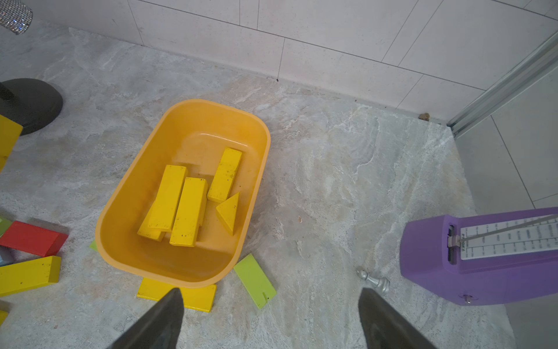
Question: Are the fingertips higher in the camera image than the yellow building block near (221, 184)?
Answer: No.

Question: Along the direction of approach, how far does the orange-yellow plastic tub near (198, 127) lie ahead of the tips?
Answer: About 294 millimeters.

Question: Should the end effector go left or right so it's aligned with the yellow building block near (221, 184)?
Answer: Left.

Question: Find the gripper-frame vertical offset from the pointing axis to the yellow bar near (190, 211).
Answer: Down 65 millimeters.

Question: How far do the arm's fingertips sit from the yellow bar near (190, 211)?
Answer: About 209 millimeters.

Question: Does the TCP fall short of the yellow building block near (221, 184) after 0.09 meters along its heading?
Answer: Yes.

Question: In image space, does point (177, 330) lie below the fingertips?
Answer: Yes.

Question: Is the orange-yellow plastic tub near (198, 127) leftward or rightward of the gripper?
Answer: Left.

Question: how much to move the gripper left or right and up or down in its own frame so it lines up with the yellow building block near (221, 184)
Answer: Left 81 millimeters, then down 52 millimeters.

